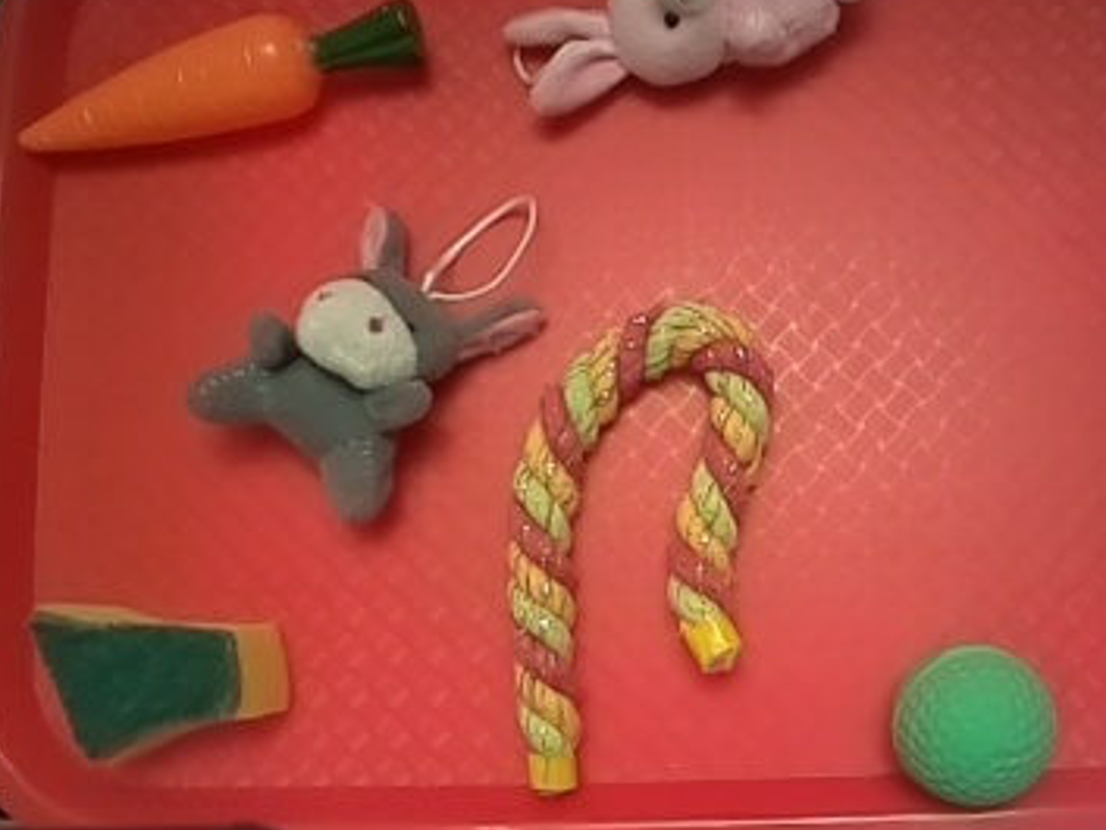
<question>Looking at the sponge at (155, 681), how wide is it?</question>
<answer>3.1 cm.</answer>
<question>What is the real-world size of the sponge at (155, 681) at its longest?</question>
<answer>6.1 cm.</answer>
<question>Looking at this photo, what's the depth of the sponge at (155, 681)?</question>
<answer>26.3 cm.</answer>
